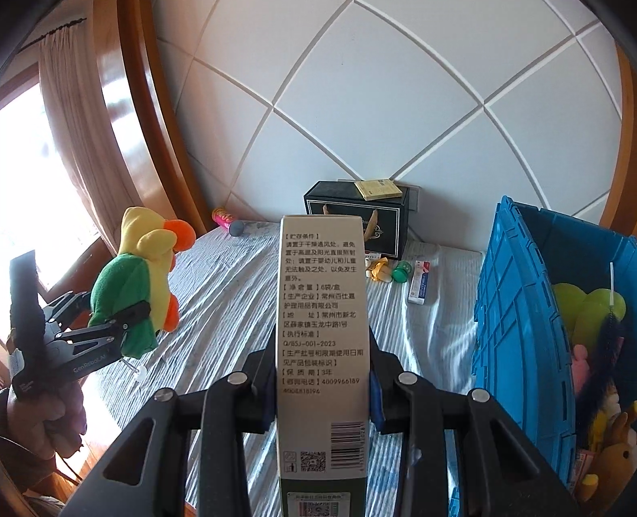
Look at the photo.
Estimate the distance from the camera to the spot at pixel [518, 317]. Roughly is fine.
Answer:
About 0.21 m.
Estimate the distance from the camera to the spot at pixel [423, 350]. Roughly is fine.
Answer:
About 0.46 m.
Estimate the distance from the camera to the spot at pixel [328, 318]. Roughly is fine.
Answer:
About 0.09 m.
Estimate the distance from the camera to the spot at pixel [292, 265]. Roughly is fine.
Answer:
About 0.10 m.
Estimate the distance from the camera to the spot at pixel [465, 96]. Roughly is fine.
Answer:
About 0.43 m.
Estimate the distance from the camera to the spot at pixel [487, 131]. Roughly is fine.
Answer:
About 0.46 m.
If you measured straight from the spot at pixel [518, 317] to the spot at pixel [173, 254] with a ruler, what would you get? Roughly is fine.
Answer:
About 0.41 m.
